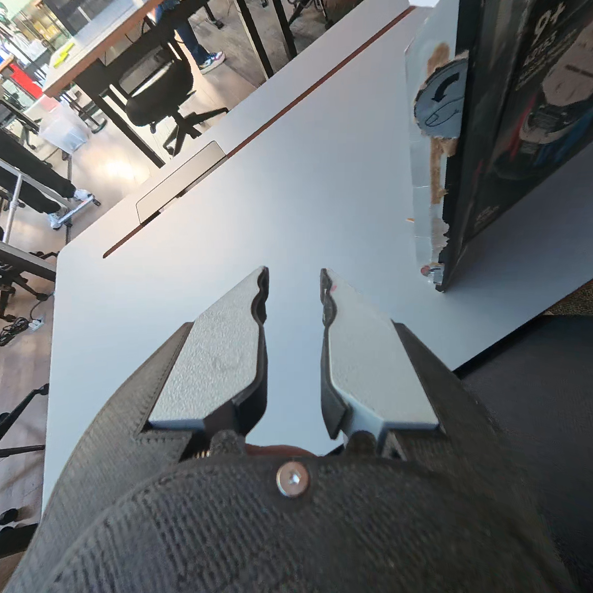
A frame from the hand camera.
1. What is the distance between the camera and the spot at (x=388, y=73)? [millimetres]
about 488 mm
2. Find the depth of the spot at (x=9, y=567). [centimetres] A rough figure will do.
about 127 cm
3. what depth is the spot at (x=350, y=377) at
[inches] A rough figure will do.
about 3 in
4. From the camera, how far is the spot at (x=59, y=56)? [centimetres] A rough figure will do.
about 147 cm
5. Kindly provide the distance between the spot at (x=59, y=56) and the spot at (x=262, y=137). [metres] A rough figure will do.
about 1.85 m
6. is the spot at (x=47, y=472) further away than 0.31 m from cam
yes
